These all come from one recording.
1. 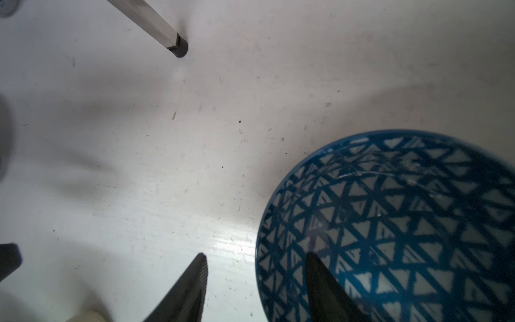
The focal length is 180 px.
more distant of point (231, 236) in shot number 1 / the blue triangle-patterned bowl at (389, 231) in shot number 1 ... point (231, 236) in shot number 1
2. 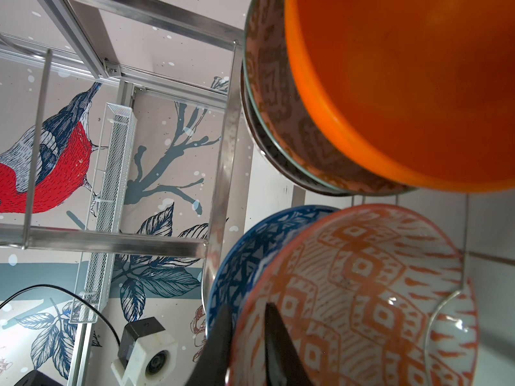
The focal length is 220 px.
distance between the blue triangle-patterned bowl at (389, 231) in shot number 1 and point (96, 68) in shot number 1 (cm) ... 30.9
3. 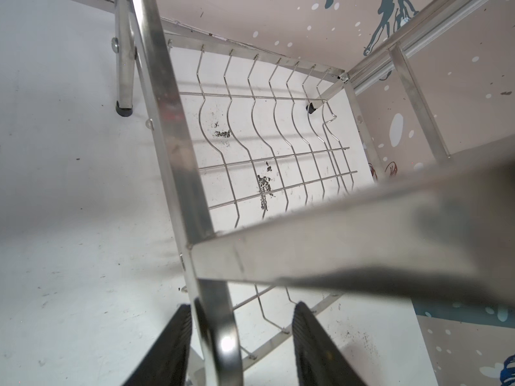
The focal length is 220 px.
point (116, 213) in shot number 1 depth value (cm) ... 19.1
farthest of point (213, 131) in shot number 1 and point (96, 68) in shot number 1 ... point (96, 68) in shot number 1
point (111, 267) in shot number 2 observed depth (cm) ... 52.3
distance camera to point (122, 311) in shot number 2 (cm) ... 56.6
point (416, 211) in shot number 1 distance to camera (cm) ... 10.7
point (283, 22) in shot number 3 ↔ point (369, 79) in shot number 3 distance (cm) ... 27.0
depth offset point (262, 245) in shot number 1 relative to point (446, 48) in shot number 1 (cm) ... -2.1
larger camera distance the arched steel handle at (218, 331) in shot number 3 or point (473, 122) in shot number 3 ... point (473, 122) in shot number 3
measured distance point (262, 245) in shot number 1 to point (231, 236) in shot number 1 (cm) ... 7.1
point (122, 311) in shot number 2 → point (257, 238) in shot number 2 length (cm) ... 63.9
